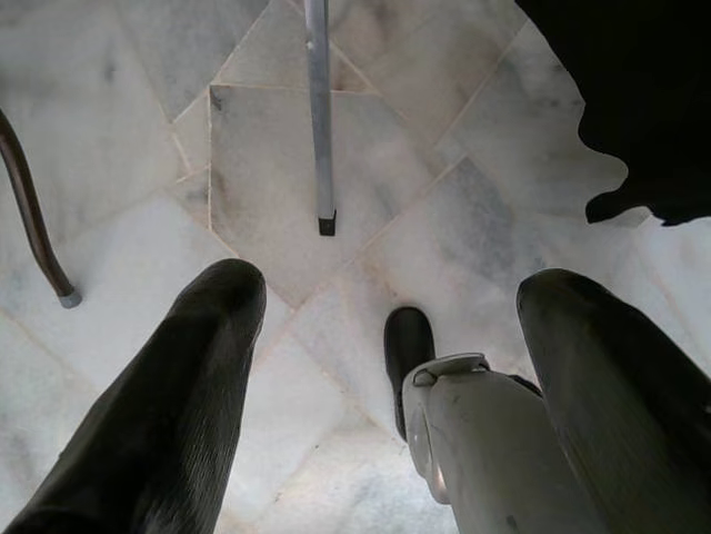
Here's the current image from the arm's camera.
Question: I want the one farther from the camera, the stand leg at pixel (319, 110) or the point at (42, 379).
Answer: The point at (42, 379) is the farther one.

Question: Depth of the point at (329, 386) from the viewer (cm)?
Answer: The depth is 64.6 centimetres.

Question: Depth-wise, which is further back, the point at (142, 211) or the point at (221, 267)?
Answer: That's the point at (142, 211).

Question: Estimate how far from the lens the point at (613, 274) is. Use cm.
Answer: Its depth is about 65.3 centimetres.

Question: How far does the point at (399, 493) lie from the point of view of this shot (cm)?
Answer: The camera is 64.4 centimetres from the point at (399, 493).

